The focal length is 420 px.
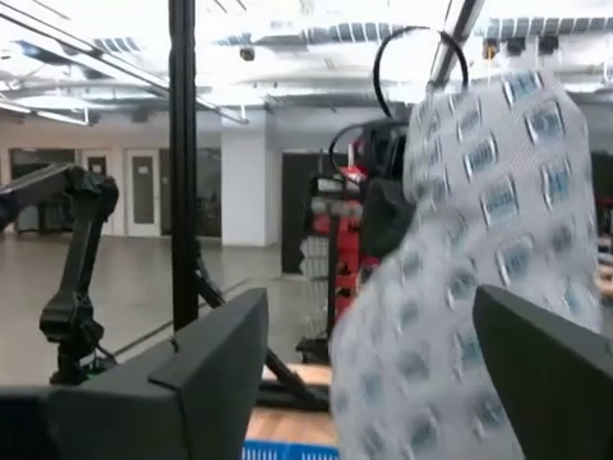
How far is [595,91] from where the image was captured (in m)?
4.149

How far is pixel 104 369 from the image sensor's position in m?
0.841

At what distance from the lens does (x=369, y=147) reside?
0.434m

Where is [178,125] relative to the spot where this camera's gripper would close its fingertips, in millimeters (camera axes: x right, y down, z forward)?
(-229, -192, 585)

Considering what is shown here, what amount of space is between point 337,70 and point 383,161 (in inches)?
176.75

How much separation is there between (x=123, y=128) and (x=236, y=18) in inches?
85.70

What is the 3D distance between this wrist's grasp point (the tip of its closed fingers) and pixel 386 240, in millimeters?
227

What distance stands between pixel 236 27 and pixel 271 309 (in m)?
2.674

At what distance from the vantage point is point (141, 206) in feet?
17.362

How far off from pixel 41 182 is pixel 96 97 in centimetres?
516.1

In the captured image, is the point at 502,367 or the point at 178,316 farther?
the point at 178,316

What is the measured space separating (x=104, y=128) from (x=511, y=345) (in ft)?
19.126

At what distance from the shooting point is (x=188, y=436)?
6.2cm

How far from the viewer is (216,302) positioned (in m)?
0.726

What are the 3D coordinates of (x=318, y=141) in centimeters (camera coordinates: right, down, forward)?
(16.4, -112.4, 519.0)

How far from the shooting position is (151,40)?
4070 mm

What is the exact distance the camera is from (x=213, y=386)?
7.0cm

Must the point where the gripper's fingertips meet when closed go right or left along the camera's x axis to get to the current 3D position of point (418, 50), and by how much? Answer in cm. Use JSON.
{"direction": "right", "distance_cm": 111.4}

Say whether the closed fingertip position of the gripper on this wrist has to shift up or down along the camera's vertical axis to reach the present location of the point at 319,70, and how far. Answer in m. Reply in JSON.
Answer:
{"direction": "up", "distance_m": 1.792}

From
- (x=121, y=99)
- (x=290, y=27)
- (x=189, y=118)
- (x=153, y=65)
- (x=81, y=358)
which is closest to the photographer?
(x=189, y=118)

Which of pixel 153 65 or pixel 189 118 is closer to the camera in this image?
pixel 189 118

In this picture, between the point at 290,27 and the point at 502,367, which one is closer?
the point at 502,367

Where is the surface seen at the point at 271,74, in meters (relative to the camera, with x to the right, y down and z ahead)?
(-0.381, -1.724, 4.573)

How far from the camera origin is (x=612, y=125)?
427.8 centimetres

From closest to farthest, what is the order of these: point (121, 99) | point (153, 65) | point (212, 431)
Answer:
point (212, 431)
point (153, 65)
point (121, 99)

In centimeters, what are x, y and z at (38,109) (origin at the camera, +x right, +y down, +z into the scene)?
(-319.5, -144.6, 506.1)

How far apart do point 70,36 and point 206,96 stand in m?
1.581
